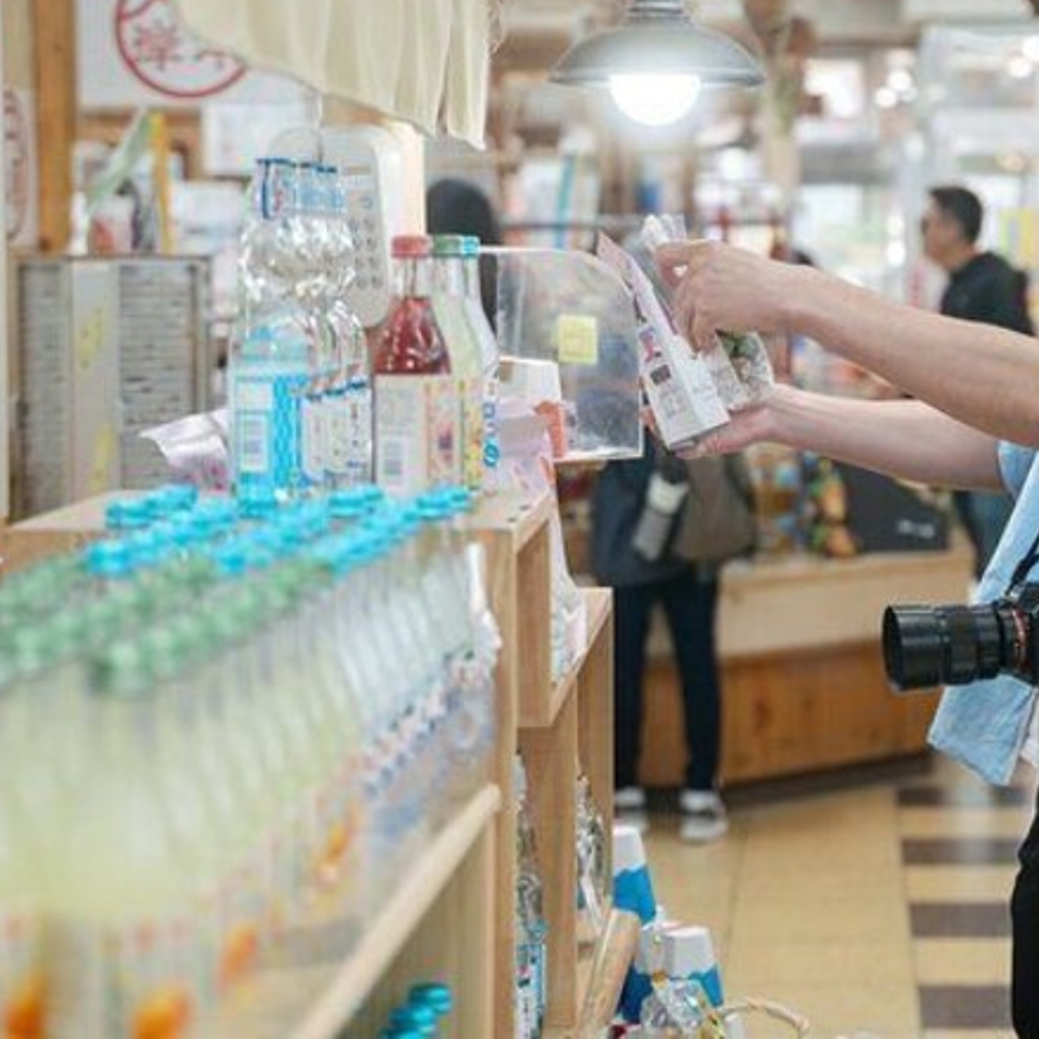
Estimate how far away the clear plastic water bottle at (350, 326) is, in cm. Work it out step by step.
Edge pixels: (340, 174), (360, 485)
Physical size ≈ 30.4 cm
Size in the image = √((360 − 340)² + (485 − 174)²) = 312 px
Focal length ≈ 2070 px
Distance from the camera = focal length × physical size ÷ size in the image = 2070 × 30.4 ÷ 312 = 201.7 cm
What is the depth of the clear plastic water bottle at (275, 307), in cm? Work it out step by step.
Edge pixels: (283, 158), (259, 499)
Physical size ≈ 31.6 cm
Size in the image = √((283 − 259)² + (499 − 158)²) = 342 px
Distance from the camera = focal length × physical size ÷ size in the image = 2070 × 31.6 ÷ 342 = 191.3 cm
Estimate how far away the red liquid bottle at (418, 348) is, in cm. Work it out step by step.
Edge pixels: (418, 236), (417, 492)
Physical size ≈ 25.0 cm
Size in the image = √((418 − 417)² + (492 − 236)²) = 256 px
Distance from the camera = focal length × physical size ÷ size in the image = 2070 × 25.0 ÷ 256 = 202.1 cm
